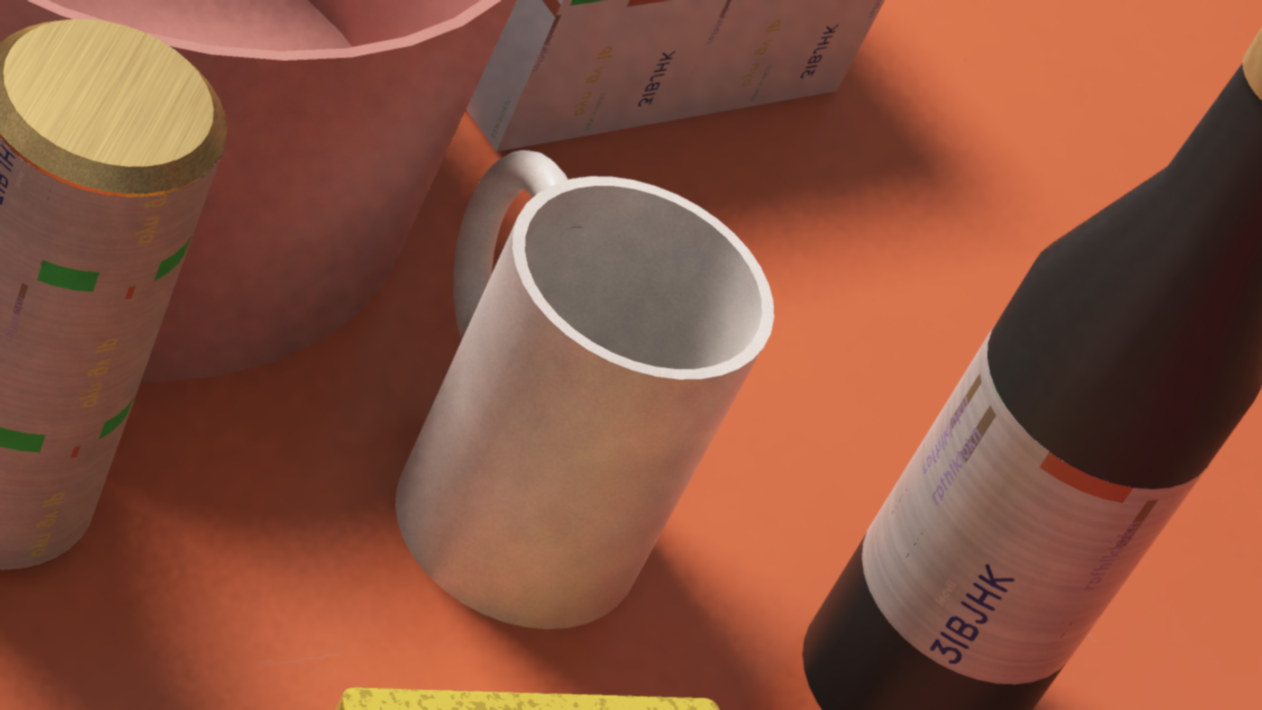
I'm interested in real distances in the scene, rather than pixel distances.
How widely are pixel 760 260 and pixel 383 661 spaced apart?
0.21 m

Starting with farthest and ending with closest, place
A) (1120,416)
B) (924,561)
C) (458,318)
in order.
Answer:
(458,318) > (924,561) > (1120,416)

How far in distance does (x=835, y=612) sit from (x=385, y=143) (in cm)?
16.4

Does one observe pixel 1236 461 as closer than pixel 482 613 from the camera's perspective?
No

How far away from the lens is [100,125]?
650mm

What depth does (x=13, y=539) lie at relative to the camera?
2.363 feet

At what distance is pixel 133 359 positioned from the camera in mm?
693

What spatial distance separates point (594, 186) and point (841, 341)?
0.530ft

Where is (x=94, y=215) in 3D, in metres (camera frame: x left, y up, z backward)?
(0.112, 0.029, -0.648)

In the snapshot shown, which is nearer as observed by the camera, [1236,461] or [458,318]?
[458,318]

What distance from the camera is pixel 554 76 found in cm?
88.7

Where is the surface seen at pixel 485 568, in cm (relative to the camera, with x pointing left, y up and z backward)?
(3.6, -5.3, -76.8)

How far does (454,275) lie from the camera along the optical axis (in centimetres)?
81.1

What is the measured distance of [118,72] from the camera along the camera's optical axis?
664mm

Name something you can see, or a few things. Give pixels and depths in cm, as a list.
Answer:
- mug (565, 417): 72.9 cm

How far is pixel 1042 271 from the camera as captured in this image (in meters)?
0.71

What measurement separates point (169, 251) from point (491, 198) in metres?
0.14

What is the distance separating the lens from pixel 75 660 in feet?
2.37
